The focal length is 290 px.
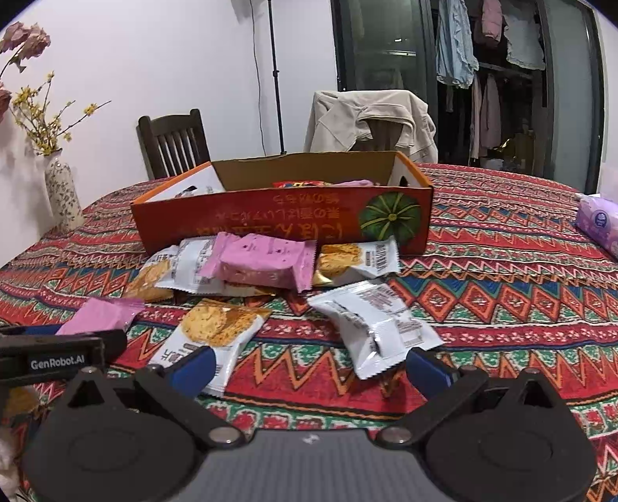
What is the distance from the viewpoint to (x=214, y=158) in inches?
54.23

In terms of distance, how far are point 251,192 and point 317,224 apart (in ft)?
0.225

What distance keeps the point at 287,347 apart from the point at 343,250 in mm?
110

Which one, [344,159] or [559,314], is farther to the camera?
[344,159]

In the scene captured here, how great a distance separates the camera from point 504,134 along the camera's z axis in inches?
110.91

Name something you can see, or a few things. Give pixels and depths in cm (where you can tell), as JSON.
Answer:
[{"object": "cookie packet", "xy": [213, 331], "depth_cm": 18.5}, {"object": "beige jacket", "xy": [370, 114], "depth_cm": 111.7}, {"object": "dark wooden chair", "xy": [174, 142], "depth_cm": 102.6}, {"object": "white packet", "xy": [378, 323], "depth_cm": 16.8}, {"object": "purple tissue pack", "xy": [602, 228]}]

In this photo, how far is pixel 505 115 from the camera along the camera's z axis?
8.848 feet

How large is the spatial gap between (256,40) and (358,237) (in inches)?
73.37

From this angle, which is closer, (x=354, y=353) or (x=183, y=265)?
(x=354, y=353)

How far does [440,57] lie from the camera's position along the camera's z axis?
195.5 centimetres

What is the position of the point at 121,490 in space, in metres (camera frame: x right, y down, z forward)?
(-0.033, 0.039, 0.029)

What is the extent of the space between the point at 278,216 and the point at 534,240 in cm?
31.8

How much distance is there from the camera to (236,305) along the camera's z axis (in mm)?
221

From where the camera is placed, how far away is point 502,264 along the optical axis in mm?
250

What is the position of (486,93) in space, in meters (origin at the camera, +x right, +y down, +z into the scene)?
(1.911, -1.792, 2.427)

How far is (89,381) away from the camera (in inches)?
2.51

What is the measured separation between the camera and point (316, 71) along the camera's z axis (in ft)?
5.509
